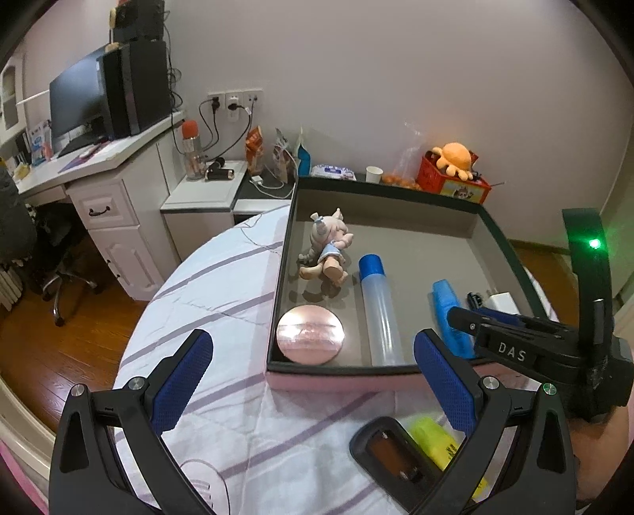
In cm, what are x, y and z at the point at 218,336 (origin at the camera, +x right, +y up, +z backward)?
(-8.2, -6.7, -19.7)

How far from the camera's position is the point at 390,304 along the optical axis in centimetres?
20.4

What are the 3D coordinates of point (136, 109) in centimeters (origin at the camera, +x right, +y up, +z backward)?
(-59.4, 51.4, -54.9)

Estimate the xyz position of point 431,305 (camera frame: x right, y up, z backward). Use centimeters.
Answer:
(12.8, -4.8, -23.5)

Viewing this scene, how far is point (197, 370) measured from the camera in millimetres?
90

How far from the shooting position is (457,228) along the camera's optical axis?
1.047 ft

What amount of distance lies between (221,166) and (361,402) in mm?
1073

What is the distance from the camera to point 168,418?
61 millimetres

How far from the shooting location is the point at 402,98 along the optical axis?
836 millimetres

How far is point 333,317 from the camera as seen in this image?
0.16m

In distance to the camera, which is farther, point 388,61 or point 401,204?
point 388,61

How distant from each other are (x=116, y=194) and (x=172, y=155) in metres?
0.35

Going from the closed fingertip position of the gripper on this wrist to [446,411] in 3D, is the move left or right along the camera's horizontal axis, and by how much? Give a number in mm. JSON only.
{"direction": "right", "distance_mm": 52}

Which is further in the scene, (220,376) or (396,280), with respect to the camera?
(396,280)

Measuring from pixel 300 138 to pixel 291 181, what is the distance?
19.0 cm

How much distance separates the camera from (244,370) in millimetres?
179

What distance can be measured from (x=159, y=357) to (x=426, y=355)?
207mm

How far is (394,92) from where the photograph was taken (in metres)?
0.82

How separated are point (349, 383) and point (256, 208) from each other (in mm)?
791

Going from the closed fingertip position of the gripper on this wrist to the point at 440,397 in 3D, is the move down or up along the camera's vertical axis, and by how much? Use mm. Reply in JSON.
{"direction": "down", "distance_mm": 19}

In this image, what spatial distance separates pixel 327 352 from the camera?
0.15m

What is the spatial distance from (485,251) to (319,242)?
241 millimetres

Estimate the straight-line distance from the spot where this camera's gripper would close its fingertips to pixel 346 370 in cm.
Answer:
4.0

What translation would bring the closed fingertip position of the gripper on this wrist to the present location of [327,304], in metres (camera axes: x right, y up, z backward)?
(0.016, -0.007, -0.098)

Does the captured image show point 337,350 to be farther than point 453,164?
No

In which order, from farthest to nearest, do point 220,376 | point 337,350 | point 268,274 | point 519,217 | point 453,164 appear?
point 519,217, point 453,164, point 268,274, point 220,376, point 337,350

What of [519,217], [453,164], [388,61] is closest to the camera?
[388,61]
